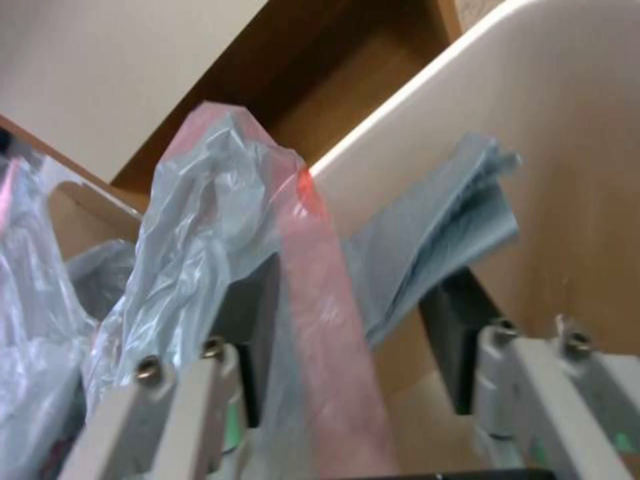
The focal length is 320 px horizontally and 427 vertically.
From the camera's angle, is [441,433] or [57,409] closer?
[441,433]

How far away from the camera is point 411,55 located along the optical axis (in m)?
0.46

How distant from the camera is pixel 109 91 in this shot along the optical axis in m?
0.32

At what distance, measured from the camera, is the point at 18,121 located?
1.044 feet

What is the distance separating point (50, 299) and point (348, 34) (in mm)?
631

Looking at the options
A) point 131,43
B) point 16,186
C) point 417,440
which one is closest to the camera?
point 131,43

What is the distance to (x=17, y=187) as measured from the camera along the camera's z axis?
2.118 feet

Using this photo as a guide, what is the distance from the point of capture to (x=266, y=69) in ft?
2.17

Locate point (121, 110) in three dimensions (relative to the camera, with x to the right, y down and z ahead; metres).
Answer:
(-0.207, -0.102, 0.334)

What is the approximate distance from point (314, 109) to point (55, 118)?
0.34 metres

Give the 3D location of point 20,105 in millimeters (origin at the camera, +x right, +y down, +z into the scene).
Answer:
(-288, -98, 308)

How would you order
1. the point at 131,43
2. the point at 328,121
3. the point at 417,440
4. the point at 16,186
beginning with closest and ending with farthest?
the point at 131,43 < the point at 417,440 < the point at 328,121 < the point at 16,186

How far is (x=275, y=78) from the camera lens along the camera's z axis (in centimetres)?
63.9

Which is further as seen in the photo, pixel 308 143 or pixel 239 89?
pixel 239 89

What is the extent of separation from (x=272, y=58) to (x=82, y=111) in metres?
0.40

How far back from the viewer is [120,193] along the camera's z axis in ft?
1.32

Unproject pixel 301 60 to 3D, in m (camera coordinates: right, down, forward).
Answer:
(-0.036, -0.255, 0.606)

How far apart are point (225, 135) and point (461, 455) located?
0.35m

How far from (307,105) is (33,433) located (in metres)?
0.60

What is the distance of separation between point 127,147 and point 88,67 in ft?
0.26

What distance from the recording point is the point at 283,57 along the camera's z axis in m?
0.65

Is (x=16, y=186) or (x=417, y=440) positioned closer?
(x=417, y=440)

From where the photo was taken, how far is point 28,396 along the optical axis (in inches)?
20.64
